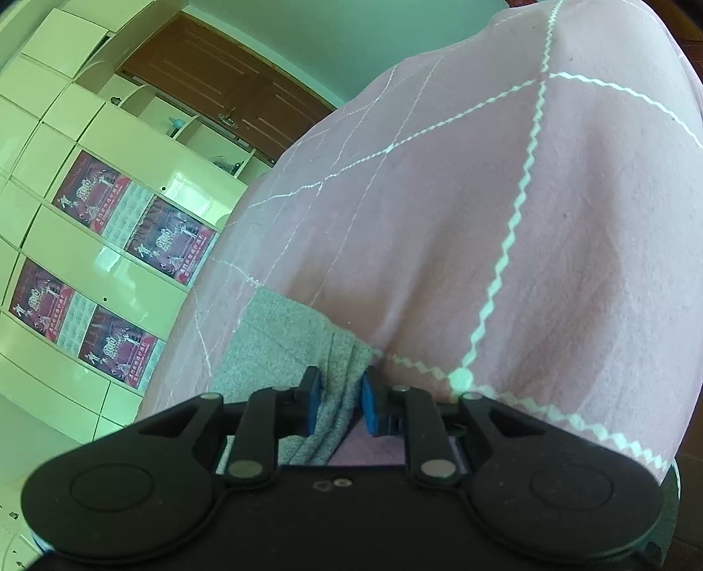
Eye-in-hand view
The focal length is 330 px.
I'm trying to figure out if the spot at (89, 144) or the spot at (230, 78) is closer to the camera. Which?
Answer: the spot at (89, 144)
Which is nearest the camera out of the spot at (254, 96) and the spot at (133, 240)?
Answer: the spot at (133, 240)
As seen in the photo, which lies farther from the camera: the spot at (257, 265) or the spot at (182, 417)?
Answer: the spot at (257, 265)
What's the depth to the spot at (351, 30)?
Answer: roughly 1.75 m
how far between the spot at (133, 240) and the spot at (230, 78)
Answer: roughly 1.57 m
